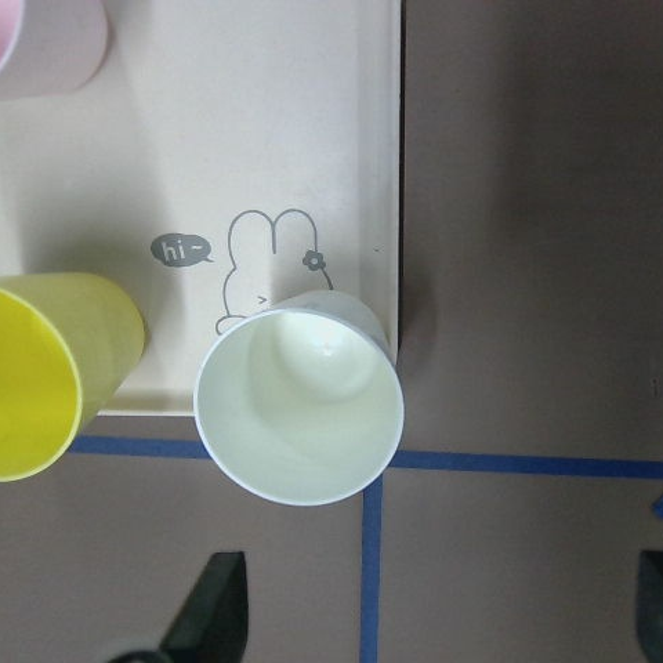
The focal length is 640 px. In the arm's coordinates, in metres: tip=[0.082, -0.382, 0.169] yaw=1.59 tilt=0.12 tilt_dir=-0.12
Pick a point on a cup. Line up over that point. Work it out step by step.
Cup: at (13, 330)
Going straight down, the gripper lands at: (430, 374)
Gap right in the picture ≈ -0.187 m
Gap up in the picture ≈ 0.032 m
Picture right, in the arm's axes = (cos(yaw), sin(yaw)) = (cos(1.59), sin(1.59)) = (-0.019, 1.000)
Picture up, in the arm's axes = (-sin(yaw), cos(yaw)) = (-1.000, -0.019)
Move = gap right · picture right + gap up · picture up = -0.187 · (-0.019, 1.000) + 0.032 · (-1.000, -0.019) = (-0.028, -0.188) m
New position = tip + move = (0.082, -0.382) + (-0.028, -0.188) = (0.054, -0.570) m
Distance to move = √((-0.028)² + (-0.188)²) = 0.190 m
Already lined up (within 0.02 m)? 0.190 ≥ 0.02, so no
